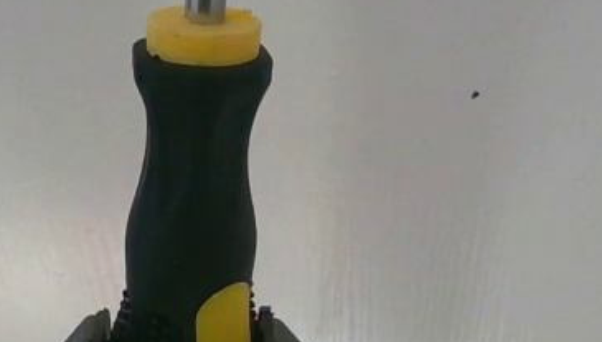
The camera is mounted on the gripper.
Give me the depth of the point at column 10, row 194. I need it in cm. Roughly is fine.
Looks like 24 centimetres.
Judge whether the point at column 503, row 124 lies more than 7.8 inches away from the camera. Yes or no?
yes
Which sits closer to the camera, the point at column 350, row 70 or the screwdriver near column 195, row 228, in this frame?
Going with the screwdriver near column 195, row 228.
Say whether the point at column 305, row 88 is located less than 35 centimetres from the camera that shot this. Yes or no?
yes
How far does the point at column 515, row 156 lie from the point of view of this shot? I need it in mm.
Maybe 265 millimetres.
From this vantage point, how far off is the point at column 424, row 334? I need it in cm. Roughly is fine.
It's roughly 30 centimetres from the lens.
